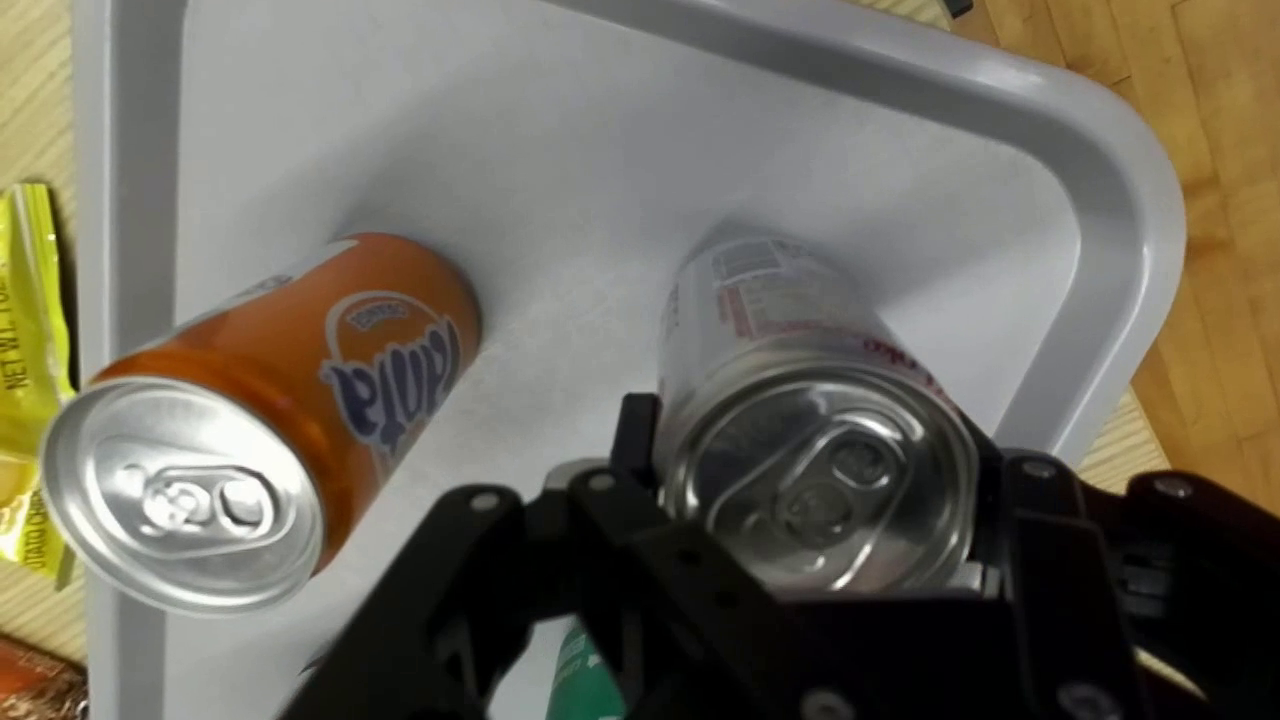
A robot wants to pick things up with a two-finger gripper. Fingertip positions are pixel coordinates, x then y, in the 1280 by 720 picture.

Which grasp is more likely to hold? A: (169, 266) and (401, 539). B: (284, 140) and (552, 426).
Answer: A

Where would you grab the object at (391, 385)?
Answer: [[132, 295], [397, 541]]

